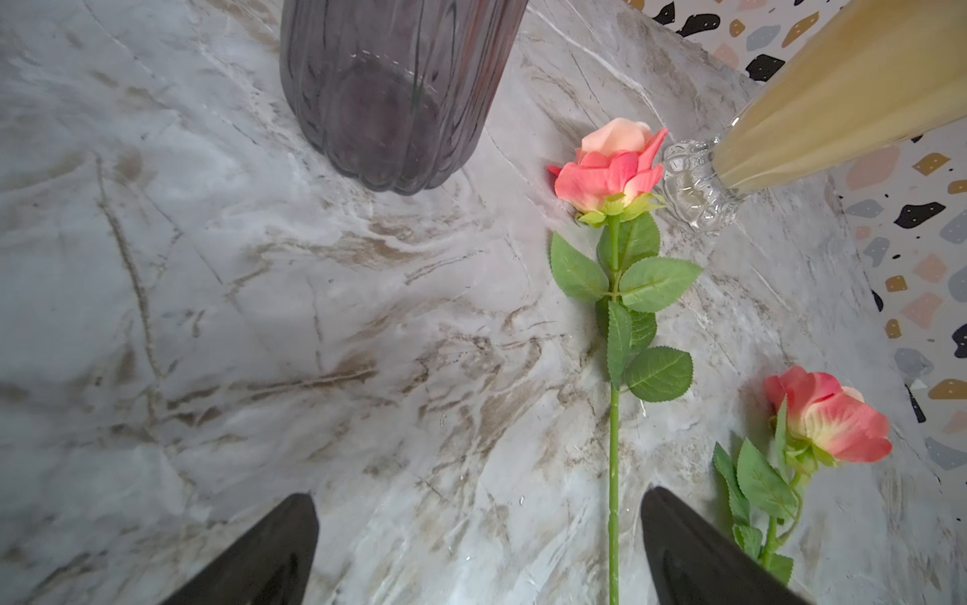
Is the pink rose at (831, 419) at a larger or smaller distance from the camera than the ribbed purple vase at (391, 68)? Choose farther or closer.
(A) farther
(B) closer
A

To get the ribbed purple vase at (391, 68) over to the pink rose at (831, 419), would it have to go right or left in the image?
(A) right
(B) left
A

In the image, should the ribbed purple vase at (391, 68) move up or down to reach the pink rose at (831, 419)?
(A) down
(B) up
A

